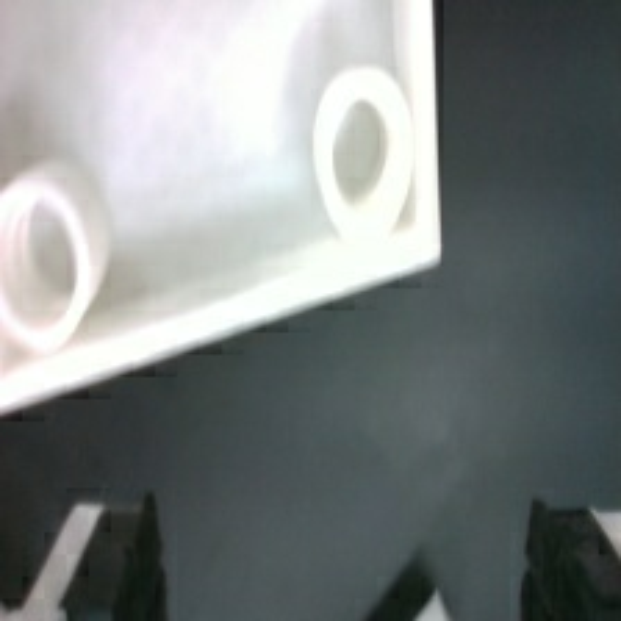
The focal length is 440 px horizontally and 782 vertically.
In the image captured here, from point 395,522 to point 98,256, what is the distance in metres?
0.15

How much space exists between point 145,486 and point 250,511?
0.156ft

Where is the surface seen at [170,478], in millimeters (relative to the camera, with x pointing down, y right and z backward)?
(44, -65, -198)

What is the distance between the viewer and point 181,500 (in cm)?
20.0

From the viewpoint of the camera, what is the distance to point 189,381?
19.2 centimetres

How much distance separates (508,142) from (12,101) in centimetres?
20.2

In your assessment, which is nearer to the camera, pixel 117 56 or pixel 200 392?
pixel 117 56

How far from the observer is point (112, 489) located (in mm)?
195

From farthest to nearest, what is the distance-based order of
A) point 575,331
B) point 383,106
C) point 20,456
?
point 575,331 > point 20,456 > point 383,106

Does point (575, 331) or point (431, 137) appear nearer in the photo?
point (431, 137)

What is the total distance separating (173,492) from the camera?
199mm

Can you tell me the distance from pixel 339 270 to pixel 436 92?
61 mm

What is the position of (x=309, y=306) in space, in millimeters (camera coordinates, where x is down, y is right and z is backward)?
(0, -3, -194)

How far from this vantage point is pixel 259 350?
0.637 ft

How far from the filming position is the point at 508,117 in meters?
0.19

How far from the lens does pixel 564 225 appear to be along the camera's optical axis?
0.674 ft

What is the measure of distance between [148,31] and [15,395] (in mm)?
88

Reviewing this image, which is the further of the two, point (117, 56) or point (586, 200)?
point (586, 200)

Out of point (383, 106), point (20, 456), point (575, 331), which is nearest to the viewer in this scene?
point (383, 106)

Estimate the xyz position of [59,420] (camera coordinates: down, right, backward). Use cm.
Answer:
(2.7, -10.9, -18.7)

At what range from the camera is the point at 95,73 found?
168 millimetres

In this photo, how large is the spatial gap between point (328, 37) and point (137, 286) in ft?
0.32

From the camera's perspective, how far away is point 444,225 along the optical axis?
197 mm
